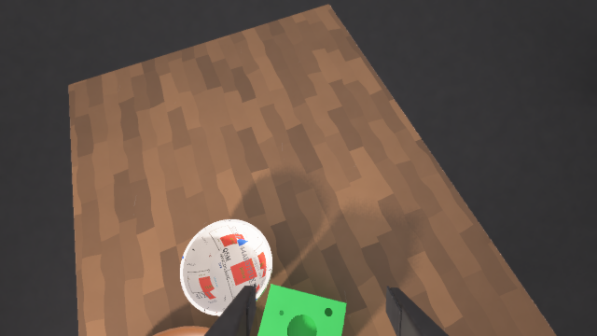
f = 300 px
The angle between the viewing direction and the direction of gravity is 27 deg.
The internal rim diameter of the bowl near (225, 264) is 101 mm.
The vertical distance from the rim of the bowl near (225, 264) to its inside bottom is 42 mm.
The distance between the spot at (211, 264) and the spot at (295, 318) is 138 mm.
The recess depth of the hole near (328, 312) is 7 mm.
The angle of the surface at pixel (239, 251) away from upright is 90 deg.
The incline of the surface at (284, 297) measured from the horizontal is 0 deg.
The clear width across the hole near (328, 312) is 8 mm.
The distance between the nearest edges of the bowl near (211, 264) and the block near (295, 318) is 7 mm.
